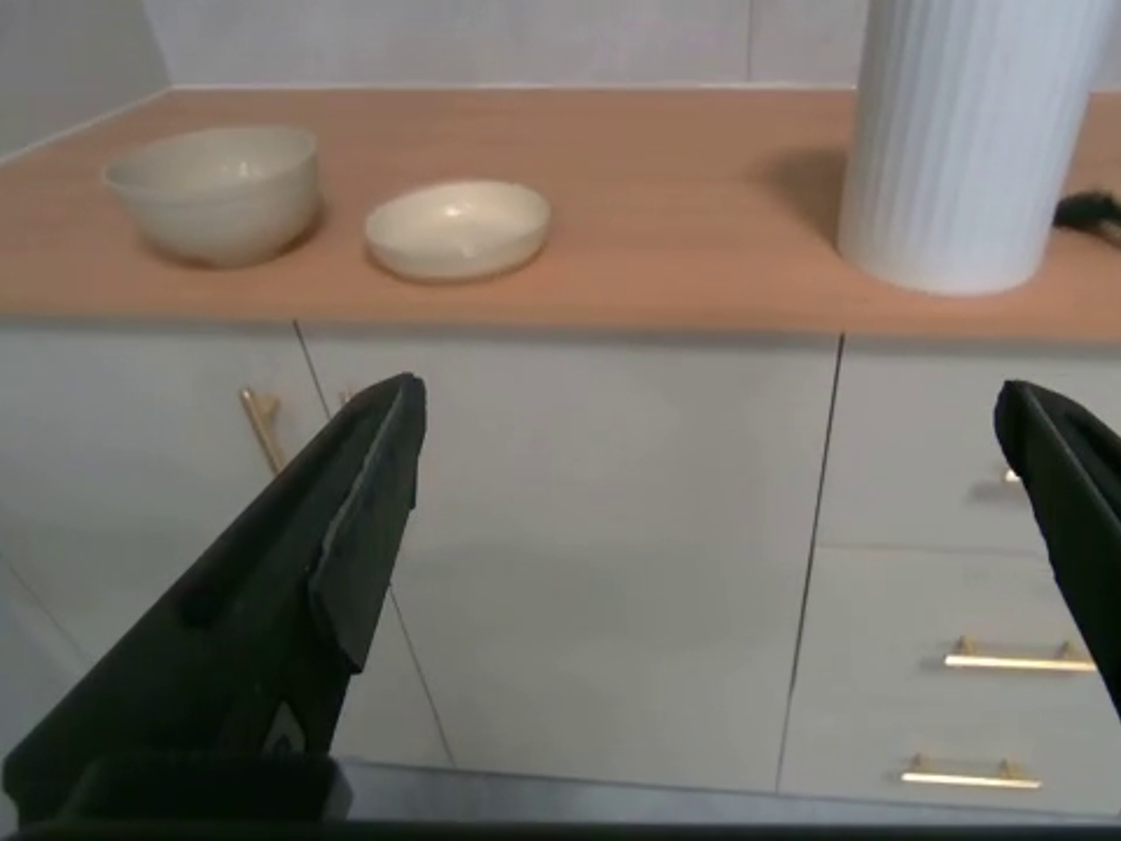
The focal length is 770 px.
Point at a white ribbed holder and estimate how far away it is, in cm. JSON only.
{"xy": [977, 66], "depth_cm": 42.5}
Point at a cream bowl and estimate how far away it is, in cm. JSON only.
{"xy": [251, 199], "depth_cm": 51.2}
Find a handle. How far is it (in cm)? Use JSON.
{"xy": [968, 657], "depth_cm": 72.4}
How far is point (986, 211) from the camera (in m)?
0.471
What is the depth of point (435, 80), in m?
0.976
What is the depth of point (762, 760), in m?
0.933
